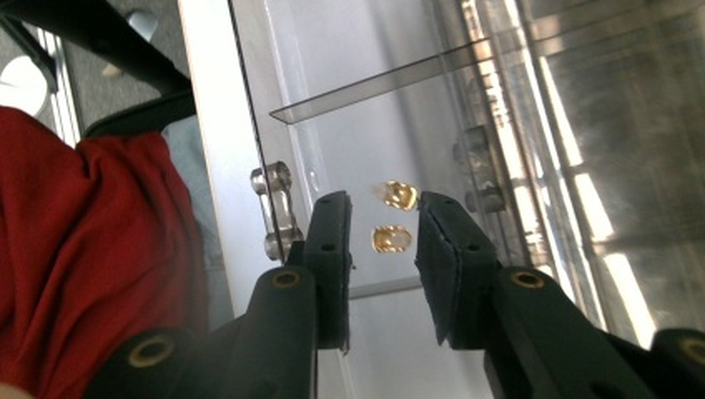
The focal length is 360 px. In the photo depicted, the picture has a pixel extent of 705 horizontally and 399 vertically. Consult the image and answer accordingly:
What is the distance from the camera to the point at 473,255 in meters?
0.07

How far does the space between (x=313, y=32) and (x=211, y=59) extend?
7.4 cm

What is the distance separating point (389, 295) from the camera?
0.21 m

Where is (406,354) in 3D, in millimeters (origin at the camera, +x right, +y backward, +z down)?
(31, -203, 88)

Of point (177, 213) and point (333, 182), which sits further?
point (177, 213)

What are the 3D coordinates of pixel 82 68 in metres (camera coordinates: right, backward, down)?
(-0.827, -1.100, -0.400)

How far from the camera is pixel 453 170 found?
19.6 cm

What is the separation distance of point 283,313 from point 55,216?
1.094 ft

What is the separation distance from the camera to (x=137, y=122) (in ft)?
1.54

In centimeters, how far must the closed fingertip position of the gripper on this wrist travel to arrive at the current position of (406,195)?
2.1

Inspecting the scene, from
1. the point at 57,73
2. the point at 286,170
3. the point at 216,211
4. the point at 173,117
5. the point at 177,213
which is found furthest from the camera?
the point at 57,73

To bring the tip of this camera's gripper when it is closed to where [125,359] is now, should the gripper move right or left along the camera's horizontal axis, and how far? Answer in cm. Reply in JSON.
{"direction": "left", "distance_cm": 4.3}

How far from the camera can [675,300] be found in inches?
6.67

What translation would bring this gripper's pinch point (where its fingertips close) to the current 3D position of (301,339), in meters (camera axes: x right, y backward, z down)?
(-0.017, 0.057, 0.015)

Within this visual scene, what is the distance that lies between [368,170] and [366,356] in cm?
10.8

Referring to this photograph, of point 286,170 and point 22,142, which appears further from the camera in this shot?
point 22,142

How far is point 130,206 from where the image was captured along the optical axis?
1.074 feet

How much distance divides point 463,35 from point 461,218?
14.8 centimetres

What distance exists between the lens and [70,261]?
295 mm

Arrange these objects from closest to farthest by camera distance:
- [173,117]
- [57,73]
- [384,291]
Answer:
1. [384,291]
2. [173,117]
3. [57,73]

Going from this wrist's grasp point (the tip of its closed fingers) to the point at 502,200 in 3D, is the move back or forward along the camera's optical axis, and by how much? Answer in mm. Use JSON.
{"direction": "forward", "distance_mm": 29}

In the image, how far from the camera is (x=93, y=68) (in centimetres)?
108.7

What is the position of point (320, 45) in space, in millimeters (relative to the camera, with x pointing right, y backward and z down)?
(-19, -218, -93)

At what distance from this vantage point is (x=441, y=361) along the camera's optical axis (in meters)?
0.20

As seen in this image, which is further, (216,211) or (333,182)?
(216,211)

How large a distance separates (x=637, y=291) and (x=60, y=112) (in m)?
1.42

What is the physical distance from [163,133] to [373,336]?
33.0 cm
